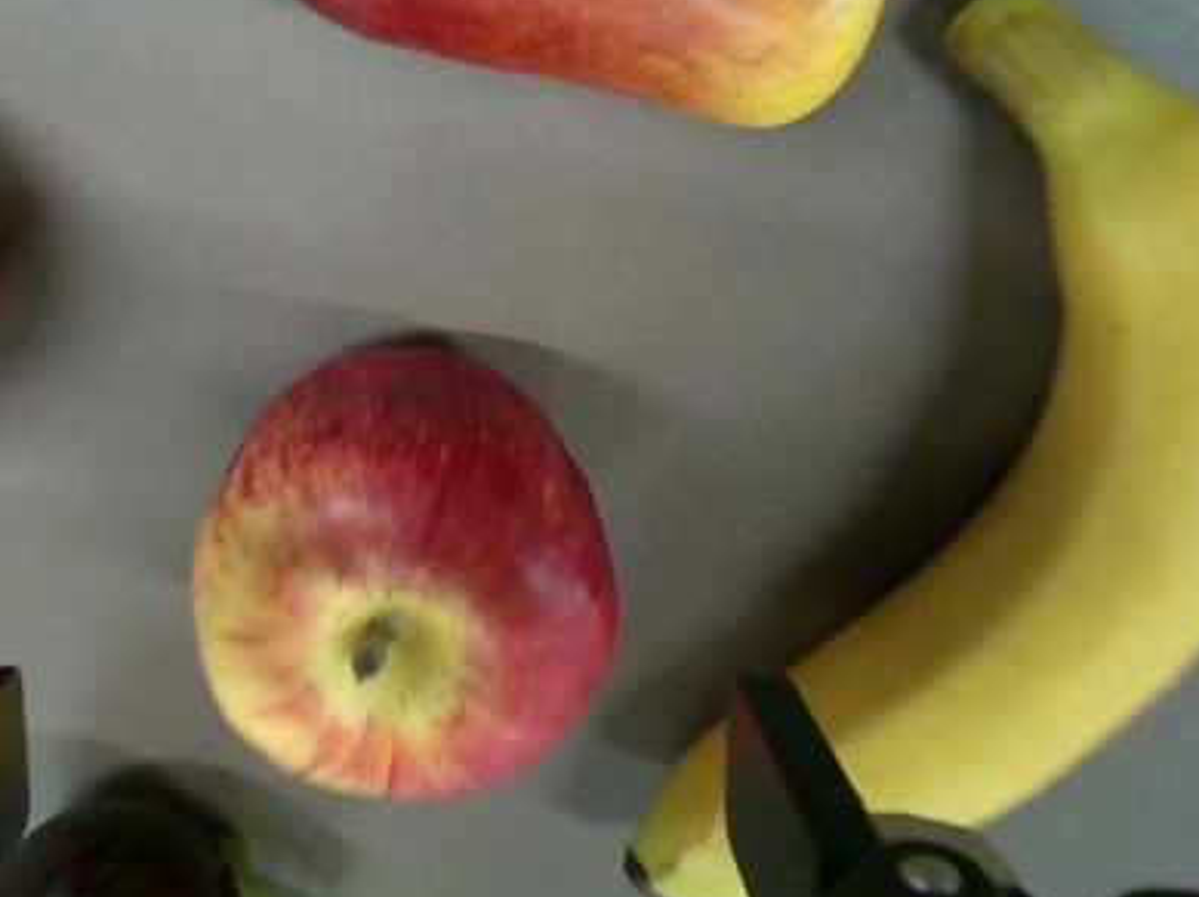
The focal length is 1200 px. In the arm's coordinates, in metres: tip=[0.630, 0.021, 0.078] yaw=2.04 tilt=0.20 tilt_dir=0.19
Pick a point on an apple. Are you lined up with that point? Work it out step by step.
Apple: at (402, 562)
Where the gripper would land: (394, 633)
Error right in the picture ≈ 0.002 m
Error up in the picture ≈ 0.013 m
Picture right, in the arm's axes = (cos(yaw), sin(yaw)) = (cos(2.04), sin(2.04)) = (-0.452, 0.892)
Picture up, in the arm's axes = (-sin(yaw), cos(yaw)) = (-0.892, -0.452)
Move = error right · picture right + error up · picture up = 0.002 · (-0.452, 0.892) + 0.013 · (-0.892, -0.452) = (-0.013, -0.004) m
Goal = tip + move = (0.630, 0.021) + (-0.013, -0.004) = (0.617, 0.017) m
Distance to move = √((-0.013)² + (-0.004)²) = 0.014 m
Lined up (within 0.02 m)? 0.014 < 0.02, so yes
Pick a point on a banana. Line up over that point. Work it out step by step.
Banana: at (1141, 516)
Where the gripper would land: (394, 633)
Error right in the picture ≈ 0.126 m
Error up in the picture ≈ 0.009 m
Picture right, in the arm's axes = (cos(yaw), sin(yaw)) = (cos(2.04), sin(2.04)) = (-0.452, 0.892)
Picture up, in the arm's axes = (-sin(yaw), cos(yaw)) = (-0.892, -0.452)
Move = error right · picture right + error up · picture up = 0.126 · (-0.452, 0.892) + 0.009 · (-0.892, -0.452) = (-0.065, 0.108) m
Goal = tip + move = (0.630, 0.021) + (-0.065, 0.108) = (0.565, 0.129) m
Distance to move = √((-0.065)² + 0.108²) = 0.126 m
Lined up to begin with (within 0.02 m)? 0.126 ≥ 0.02, so no
